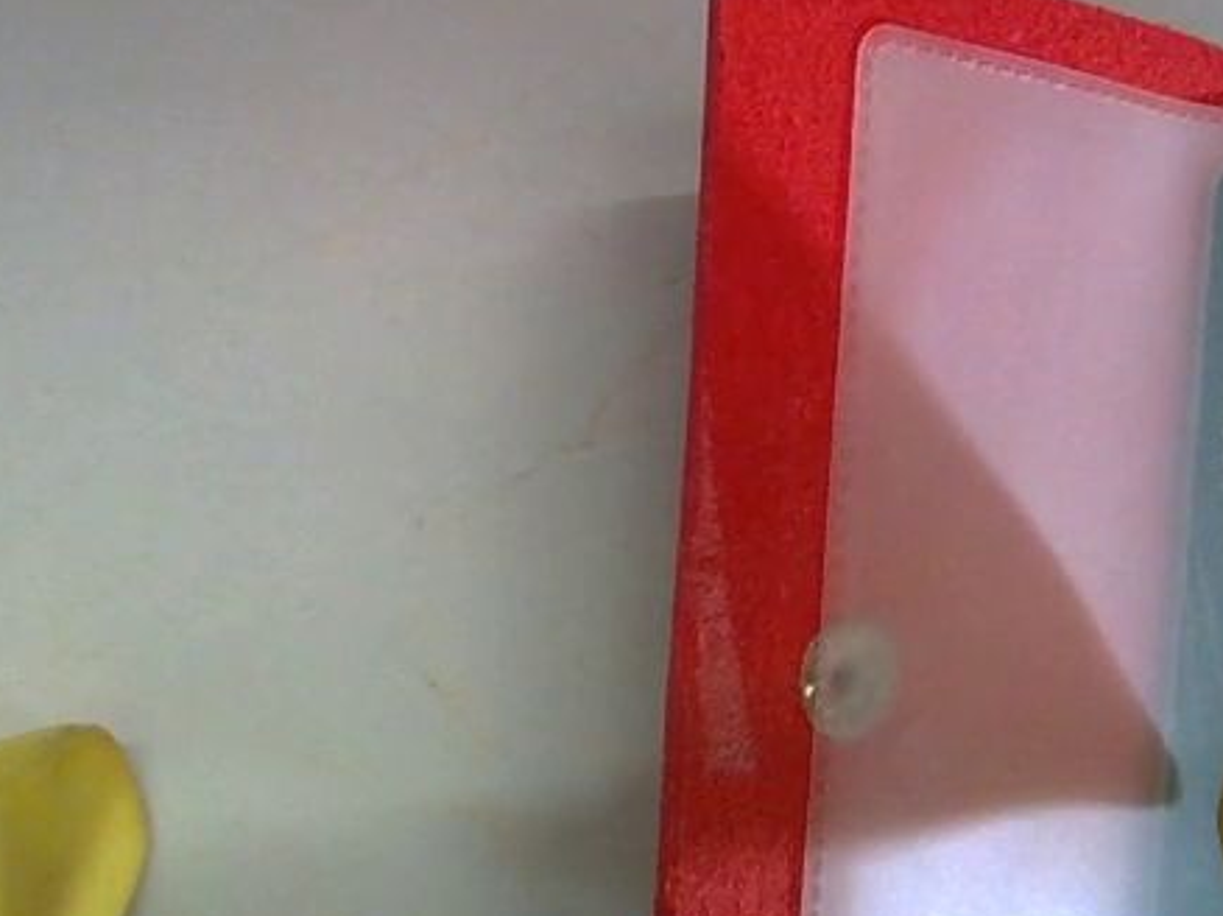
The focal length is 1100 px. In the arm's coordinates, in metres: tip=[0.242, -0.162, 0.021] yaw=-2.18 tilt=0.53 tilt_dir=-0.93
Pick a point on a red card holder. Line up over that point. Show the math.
Red card holder: pixel (822, 9)
Going straight down, the gripper lands at: (670, 781)
Gap right in the picture ~ 0.008 m
Gap up in the picture ~ 0.059 m
Picture right, in the arm's axes = (cos(yaw), sin(yaw)) = (cos(-2.18), sin(-2.18)) = (-0.572, -0.820)
Picture up, in the arm's axes = (-sin(yaw), cos(yaw)) = (0.820, -0.572)
Move = gap right * picture right + gap up * picture up = 0.008 * (-0.572, -0.820) + 0.059 * (0.820, -0.572) = (0.044, -0.040) m
New position = tip + move = (0.242, -0.162) + (0.044, -0.040) = (0.286, -0.202) m
Distance to move = sqrt(0.044**2 + (-0.040)**2) = 0.059 m
Already lined up (within 0.02 m)? 0.059 >= 0.02, so no
